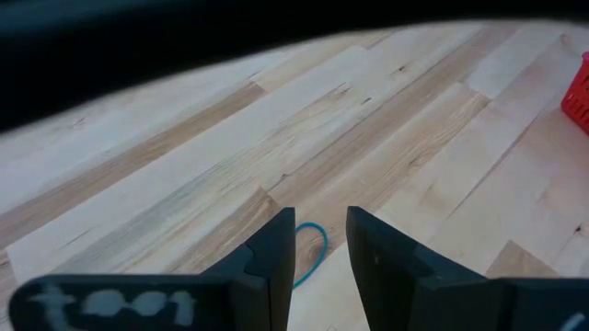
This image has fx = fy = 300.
**Question:** The red bin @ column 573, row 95 is the target. How far do I shift sideways and vertically to align?
**Answer:** right: 275 mm, then up: 23 mm

**Question:** How far forward is the red bin, measured from the fingertips along where the gripper points?
**Answer:** 217 mm

